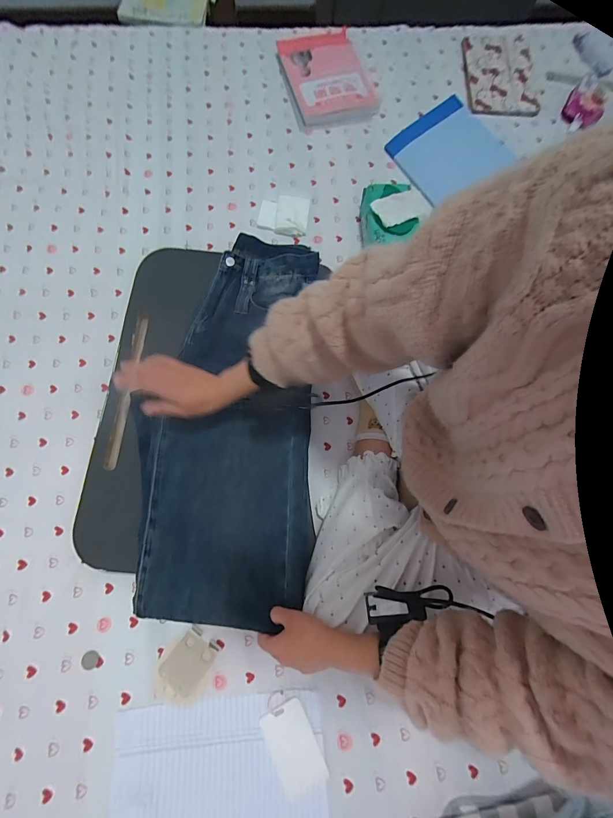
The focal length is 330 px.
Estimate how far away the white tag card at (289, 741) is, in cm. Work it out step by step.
Edge pixels: (277, 705), (310, 793)
True size: about 13.6 cm
Apparent size = sqrt((310 - 277)^2 + (793 - 705)^2) = 94 px
Distance from the camera = focal length * true size / apparent size = 330 * 13.6 / 94 = 47.7 cm
